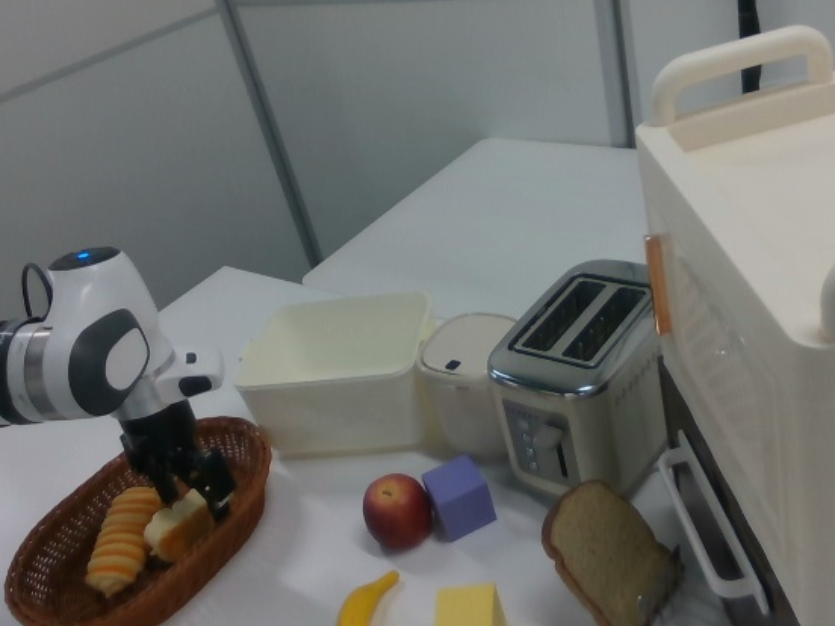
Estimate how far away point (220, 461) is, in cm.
102.2
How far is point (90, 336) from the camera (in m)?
0.853
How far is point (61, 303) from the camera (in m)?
0.875
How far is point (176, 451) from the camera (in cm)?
102.1
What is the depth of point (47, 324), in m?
0.864
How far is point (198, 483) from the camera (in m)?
1.036
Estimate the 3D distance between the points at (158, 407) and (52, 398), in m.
0.143
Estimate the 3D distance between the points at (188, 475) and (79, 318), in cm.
25.2
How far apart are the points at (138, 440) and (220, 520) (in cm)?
14.1
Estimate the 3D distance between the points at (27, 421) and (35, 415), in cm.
2.2
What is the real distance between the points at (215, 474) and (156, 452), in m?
0.067
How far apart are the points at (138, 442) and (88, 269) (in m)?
0.213
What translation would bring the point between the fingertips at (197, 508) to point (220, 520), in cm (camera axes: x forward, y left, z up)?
-3.4, -3.6, -0.7
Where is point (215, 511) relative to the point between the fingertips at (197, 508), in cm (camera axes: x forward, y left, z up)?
-4.2, -3.3, 0.6
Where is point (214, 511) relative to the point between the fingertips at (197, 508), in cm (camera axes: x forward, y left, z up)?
-4.4, -3.2, 0.6
